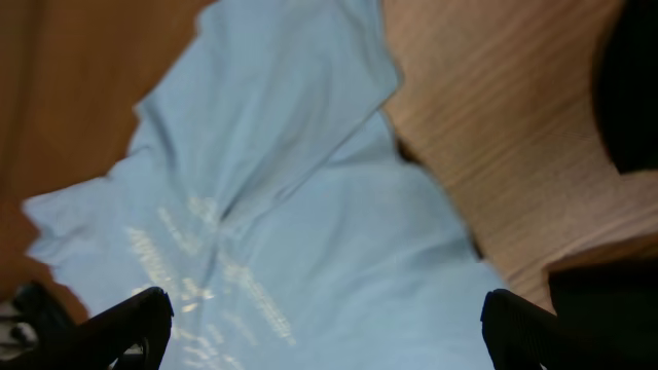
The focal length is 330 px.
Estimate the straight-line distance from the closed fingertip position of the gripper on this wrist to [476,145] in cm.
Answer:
21.5

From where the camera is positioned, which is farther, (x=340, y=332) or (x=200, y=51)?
(x=340, y=332)

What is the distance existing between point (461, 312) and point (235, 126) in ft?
0.94

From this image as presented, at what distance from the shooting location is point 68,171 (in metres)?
0.47

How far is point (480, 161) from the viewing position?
265 millimetres

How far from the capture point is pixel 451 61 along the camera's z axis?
24.8 cm

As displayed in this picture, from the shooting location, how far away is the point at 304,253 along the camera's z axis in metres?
0.36

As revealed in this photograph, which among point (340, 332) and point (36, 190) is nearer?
point (340, 332)

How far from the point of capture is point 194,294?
459 millimetres

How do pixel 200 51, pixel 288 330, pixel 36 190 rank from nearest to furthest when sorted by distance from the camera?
1. pixel 200 51
2. pixel 288 330
3. pixel 36 190

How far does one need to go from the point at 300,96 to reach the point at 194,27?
0.414ft

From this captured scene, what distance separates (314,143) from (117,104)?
0.25m

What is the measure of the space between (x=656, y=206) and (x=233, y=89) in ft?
1.16

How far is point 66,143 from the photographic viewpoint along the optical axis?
45.2cm

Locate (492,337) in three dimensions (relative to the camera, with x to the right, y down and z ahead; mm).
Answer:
(46, 42, 91)

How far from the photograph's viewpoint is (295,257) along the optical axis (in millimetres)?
369

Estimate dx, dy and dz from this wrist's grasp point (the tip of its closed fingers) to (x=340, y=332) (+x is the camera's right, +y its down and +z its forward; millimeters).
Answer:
(17, 138, 290)

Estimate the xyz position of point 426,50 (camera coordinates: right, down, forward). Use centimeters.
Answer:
(7.6, -10.1, 25.2)

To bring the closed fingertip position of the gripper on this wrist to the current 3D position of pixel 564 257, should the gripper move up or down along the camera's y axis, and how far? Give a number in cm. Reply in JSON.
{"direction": "down", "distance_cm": 2.5}

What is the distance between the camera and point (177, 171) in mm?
393

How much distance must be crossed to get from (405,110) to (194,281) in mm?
355

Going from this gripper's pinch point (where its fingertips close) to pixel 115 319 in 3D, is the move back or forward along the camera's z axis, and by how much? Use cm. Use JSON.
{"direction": "back", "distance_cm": 2.3}

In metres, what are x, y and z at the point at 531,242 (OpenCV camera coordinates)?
(0.168, 0.048, 0.272)

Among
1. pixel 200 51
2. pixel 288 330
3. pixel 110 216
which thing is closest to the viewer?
pixel 200 51

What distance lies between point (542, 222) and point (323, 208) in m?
0.19

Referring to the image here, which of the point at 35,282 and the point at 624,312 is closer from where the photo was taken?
the point at 624,312

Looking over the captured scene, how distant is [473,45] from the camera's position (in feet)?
0.79
